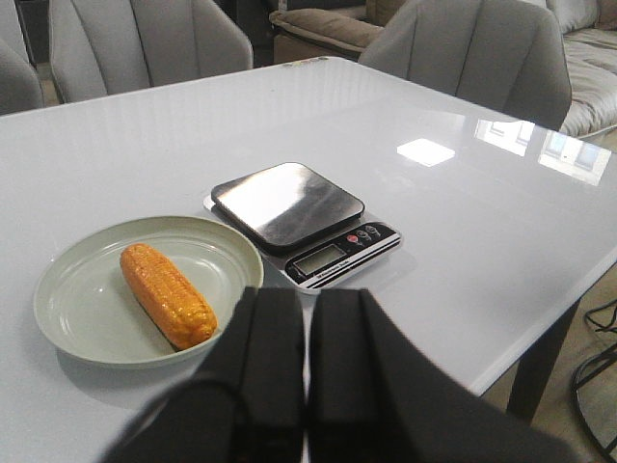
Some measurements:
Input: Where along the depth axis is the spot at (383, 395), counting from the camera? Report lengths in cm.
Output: The depth is 7.4 centimeters.
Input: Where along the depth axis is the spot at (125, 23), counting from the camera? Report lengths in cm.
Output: The depth is 115.3 centimeters.
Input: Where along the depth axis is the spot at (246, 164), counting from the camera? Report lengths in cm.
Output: The depth is 69.0 centimeters.
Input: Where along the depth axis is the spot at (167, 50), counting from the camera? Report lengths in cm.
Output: The depth is 121.0 centimeters.
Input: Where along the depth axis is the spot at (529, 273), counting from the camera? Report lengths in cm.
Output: The depth is 51.7 centimeters.
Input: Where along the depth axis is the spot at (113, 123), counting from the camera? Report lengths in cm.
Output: The depth is 78.6 centimeters.
